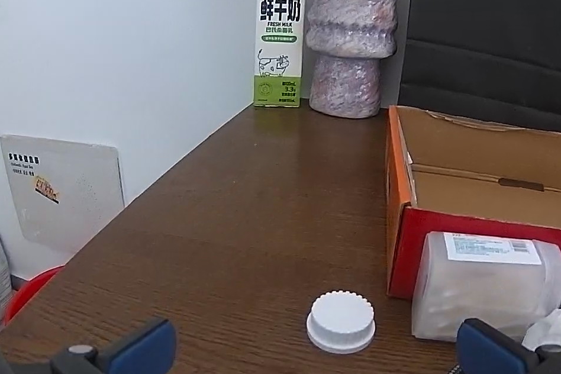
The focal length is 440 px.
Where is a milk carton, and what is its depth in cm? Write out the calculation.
Location: (279, 33)
Opposite edges: (255, 30), (303, 33)
Size in the image = sqrt((303 - 255)**2 + (33 - 30)**2) = 48 px
Actual size ~ 7.1 cm
Distance = focal length * actual size / size in the image = 440 * 7.1 / 48 = 65.1 cm
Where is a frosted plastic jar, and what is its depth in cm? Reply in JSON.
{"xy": [484, 290], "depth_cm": 23.2}
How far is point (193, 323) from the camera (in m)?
0.264
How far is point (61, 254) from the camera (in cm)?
110.1
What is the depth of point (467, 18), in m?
0.540
